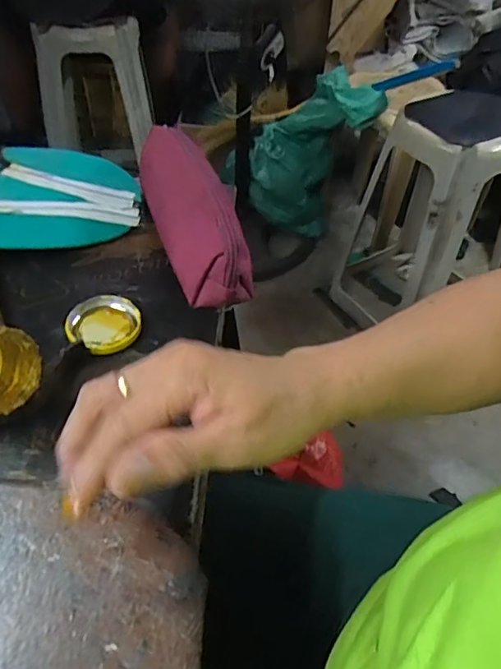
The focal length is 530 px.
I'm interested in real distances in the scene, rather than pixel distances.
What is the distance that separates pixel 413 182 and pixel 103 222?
107.9 centimetres

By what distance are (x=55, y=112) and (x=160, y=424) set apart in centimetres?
158.3

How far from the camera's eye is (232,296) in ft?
1.457

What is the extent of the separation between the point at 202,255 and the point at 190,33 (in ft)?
5.740

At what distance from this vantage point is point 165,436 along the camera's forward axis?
9.01 inches

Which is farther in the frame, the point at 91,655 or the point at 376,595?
the point at 376,595

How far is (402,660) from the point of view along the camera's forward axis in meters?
0.258

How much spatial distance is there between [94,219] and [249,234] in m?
1.102

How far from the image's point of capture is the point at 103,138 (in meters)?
2.105

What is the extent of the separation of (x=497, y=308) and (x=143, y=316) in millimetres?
276

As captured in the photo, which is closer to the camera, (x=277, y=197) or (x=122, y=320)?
(x=122, y=320)

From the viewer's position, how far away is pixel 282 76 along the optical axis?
1802 mm

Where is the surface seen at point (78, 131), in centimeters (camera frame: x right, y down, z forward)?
(-66.7, -78.5, 204.2)

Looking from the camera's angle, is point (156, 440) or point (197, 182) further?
point (197, 182)

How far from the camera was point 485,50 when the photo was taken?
4.518 feet

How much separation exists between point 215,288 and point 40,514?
218mm

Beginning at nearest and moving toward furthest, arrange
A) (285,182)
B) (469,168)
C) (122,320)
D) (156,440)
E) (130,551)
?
1. (156,440)
2. (130,551)
3. (122,320)
4. (469,168)
5. (285,182)

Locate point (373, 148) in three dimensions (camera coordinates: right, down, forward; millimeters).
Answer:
(471, -714, 2021)

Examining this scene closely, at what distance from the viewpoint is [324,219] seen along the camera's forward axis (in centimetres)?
166.6

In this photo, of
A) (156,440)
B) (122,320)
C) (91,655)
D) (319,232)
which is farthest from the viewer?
(319,232)

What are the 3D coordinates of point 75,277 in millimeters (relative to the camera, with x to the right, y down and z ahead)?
(-160, -52, 482)

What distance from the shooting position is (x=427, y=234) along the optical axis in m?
1.172

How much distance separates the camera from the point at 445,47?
5.467 ft
